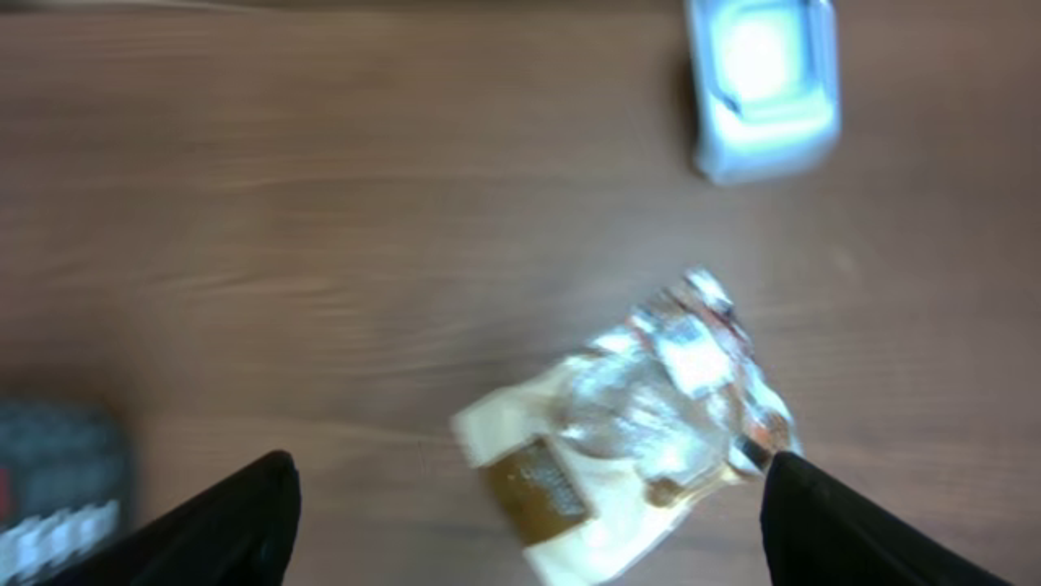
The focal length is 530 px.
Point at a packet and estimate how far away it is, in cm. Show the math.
Location: (648, 424)
Opposite edges: (507, 513), (754, 362)
Apparent size = √((754 - 507)² + (513 - 362)²) = 289 px
Physical size ≈ 21.6 cm
Depth = focal length · physical size / apparent size = 530 · 21.6 / 289 = 39.6 cm
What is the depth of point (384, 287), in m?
0.45
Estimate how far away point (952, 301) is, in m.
0.41
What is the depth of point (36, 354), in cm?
45.5
